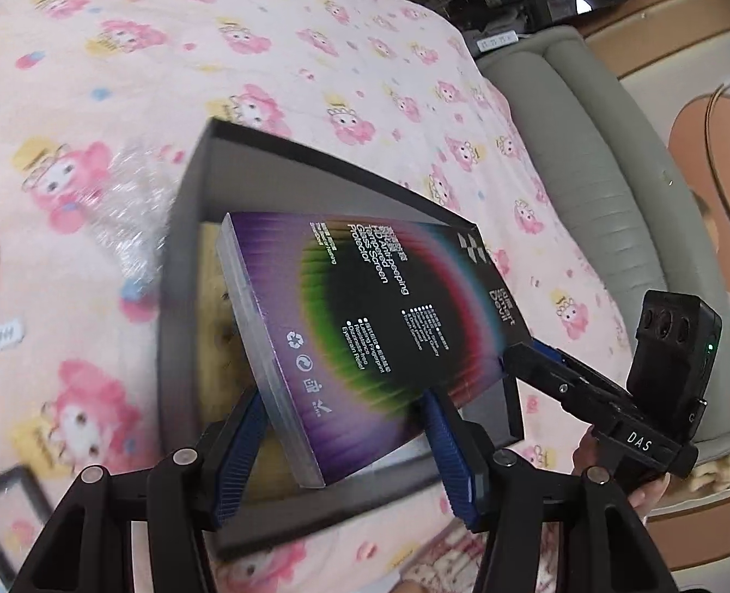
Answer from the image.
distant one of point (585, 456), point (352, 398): Point (585, 456)
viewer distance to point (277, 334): 3.8 inches
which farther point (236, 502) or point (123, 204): Point (123, 204)
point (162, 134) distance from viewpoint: 9.0 inches
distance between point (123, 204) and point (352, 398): 8.9 inches
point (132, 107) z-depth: 8.3 inches
